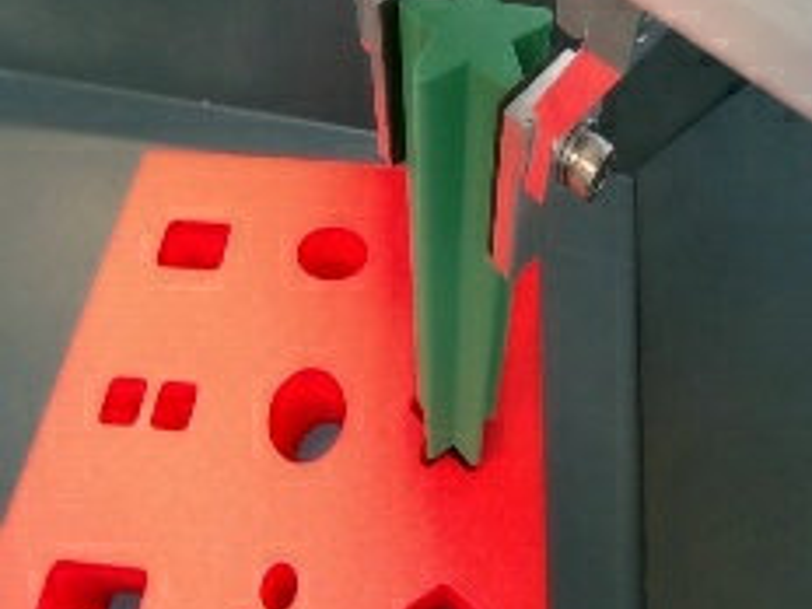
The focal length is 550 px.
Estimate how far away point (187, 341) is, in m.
0.27
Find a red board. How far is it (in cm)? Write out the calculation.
Pixel: (239, 306)
Edges: (36, 446), (540, 446)
Apparent size = 540 - 36 = 504 px
Real size ~ 22.6 cm
Distance = focal length * real size / apparent size = 550 * 22.6 / 504 = 24.7 cm
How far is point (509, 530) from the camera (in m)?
0.23
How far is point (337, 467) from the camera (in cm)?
24.0
